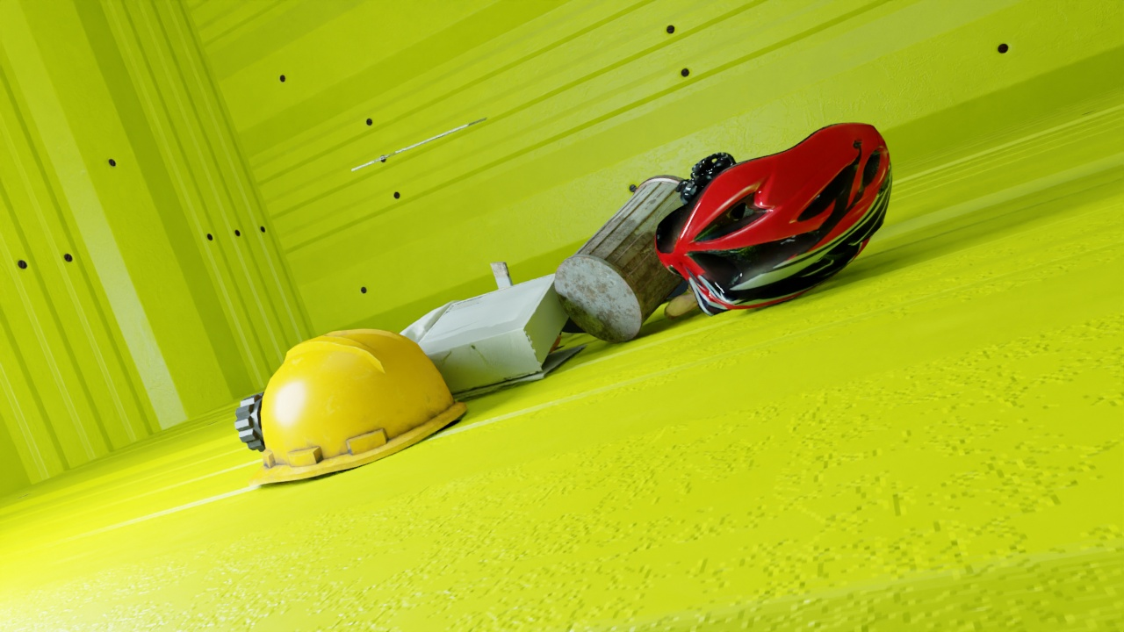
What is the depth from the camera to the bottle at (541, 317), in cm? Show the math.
Edge pixels: (524, 282), (552, 350)
True size across the view ≈ 10.0 cm
Size in the image = √((552 - 524)² + (350 - 282)²) = 74 px
Focal length ≈ 810 px
Distance = focal length × true size / size in the image = 810 × 10.0 / 74 = 109.5 cm
